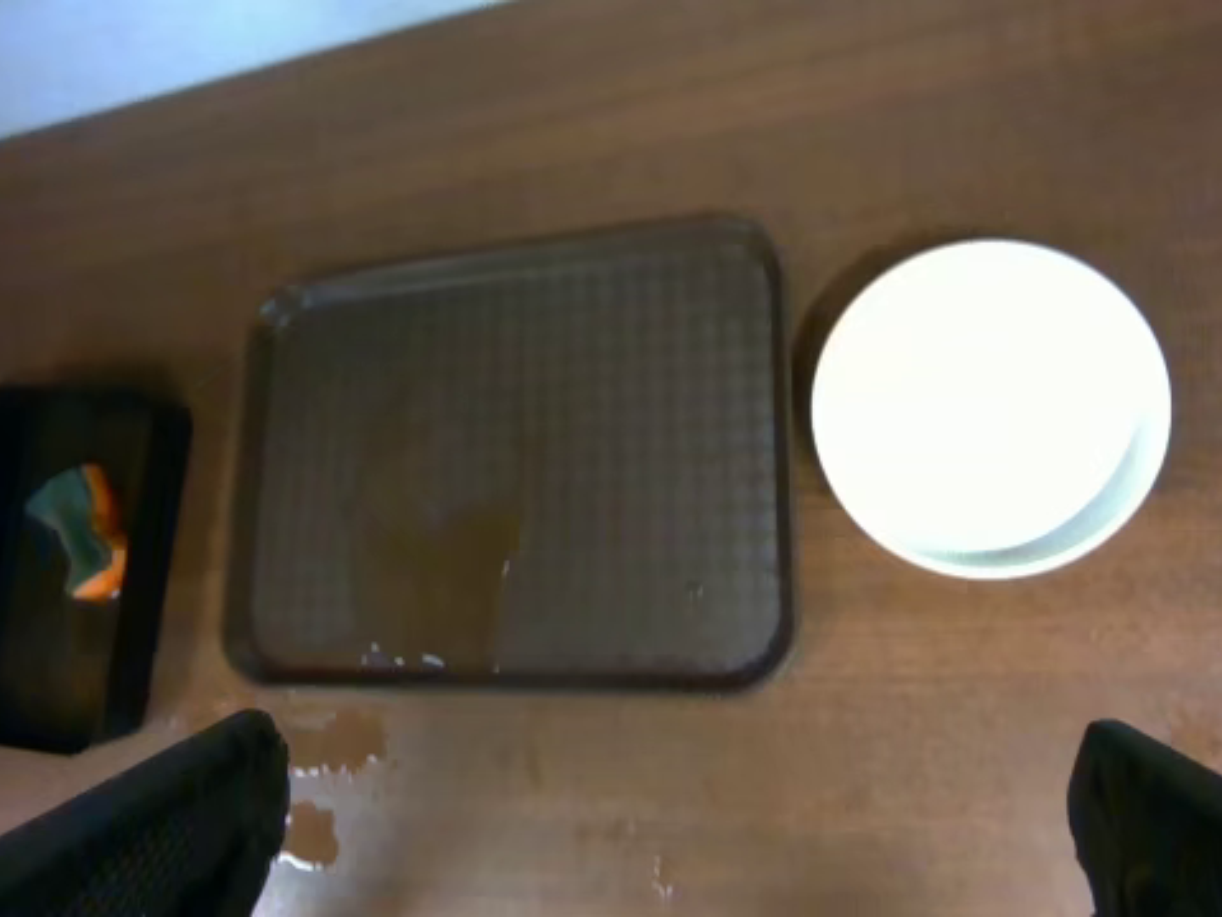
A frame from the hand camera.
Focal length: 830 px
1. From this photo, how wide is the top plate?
19.1 centimeters, roughly.
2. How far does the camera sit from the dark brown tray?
It's about 56.0 centimeters away.
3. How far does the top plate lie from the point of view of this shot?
The camera is 47.4 centimeters from the top plate.
